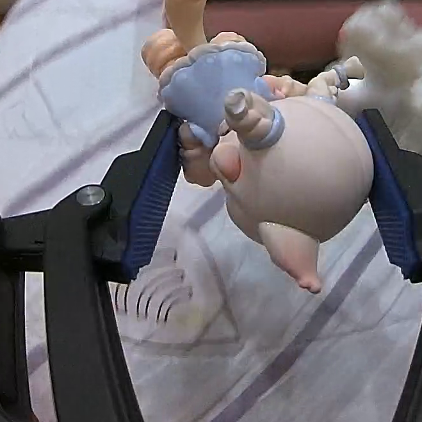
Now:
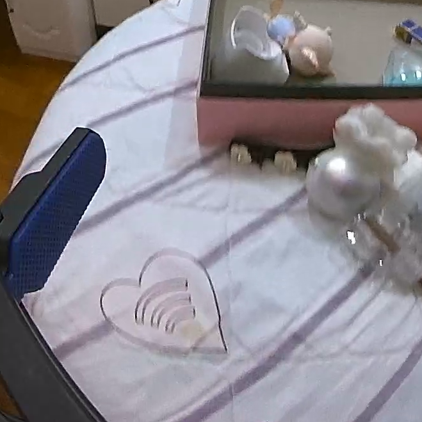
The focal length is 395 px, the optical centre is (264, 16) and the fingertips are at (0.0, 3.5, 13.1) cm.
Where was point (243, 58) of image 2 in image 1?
out of view
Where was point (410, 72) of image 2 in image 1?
out of view
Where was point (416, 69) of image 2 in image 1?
out of view
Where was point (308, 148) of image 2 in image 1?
[303, 65]
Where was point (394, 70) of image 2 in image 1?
out of view
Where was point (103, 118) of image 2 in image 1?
[54, 51]
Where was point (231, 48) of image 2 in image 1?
out of view
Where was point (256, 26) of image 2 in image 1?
out of view
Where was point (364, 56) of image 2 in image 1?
out of view
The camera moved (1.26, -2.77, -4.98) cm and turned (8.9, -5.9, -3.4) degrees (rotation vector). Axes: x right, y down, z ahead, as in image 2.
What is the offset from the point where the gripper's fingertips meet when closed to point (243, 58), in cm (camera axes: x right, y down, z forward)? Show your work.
Match in image 1: out of view, so can't triangulate
Depth ≈ 27.7 cm
Right of the camera = (x − centre x) × depth ÷ focal length = (243 − 264) × 27.7 ÷ 395 = -1.5 cm
Down from the camera = (y − centre y) × depth ÷ focal length = (58 − 16) × 27.7 ÷ 395 = 2.9 cm
Offset = (right, down, depth) − fingertips = (-1.5, 2.9, 27.7) − (0.0, 3.5, 13.1) = (-1.5, -0.6, 14.6) cm
Between the fingers? no
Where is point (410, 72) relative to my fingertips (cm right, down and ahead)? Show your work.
Match in image 1: out of view, so can't triangulate
Depth ≈ 30.9 cm
Right of the camera ≈ 12.1 cm
Down from the camera ≈ 4.6 cm
Offset = (right, down, depth) − fingertips = (12.1, 4.6, 30.9) − (0.0, 3.5, 13.1) = (12.1, 1.1, 17.8) cm
Between the fingers? no
